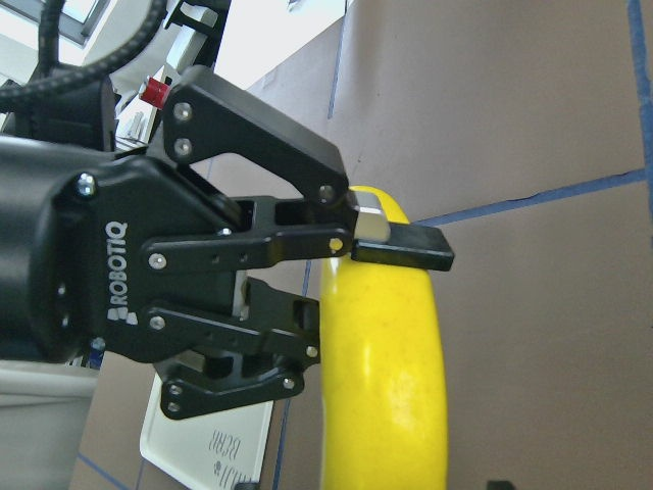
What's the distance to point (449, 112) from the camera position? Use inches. approximately 20.2 inches
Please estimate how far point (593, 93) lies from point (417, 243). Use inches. approximately 12.4 inches
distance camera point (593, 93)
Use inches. approximately 15.5 inches
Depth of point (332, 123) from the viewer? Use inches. approximately 27.1 inches
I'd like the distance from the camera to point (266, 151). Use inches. approximately 5.9 inches
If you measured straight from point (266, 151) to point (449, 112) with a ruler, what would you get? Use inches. approximately 16.1 inches
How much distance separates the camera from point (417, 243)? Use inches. approximately 6.9 inches
